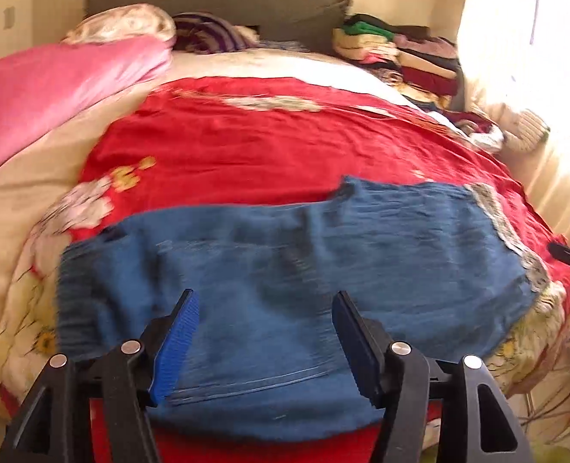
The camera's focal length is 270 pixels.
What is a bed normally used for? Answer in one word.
Sleeping

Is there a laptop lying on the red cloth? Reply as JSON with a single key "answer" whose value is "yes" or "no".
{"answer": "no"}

Which lies at the greater depth: the pants at (290, 290) or the surface at (352, 213)? Reply in plain English.
That's the surface at (352, 213).

the depth at the bed at (268, 148)? Reply in plain English.
It's about 326 mm away.

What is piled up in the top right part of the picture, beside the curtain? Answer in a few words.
A stack of folded clothes

Along the optical axis, what's the offset from the surface at (362, 409) to the surface at (427, 62)? Reply in plain English.
The surface at (427, 62) is farther by 1242 mm.

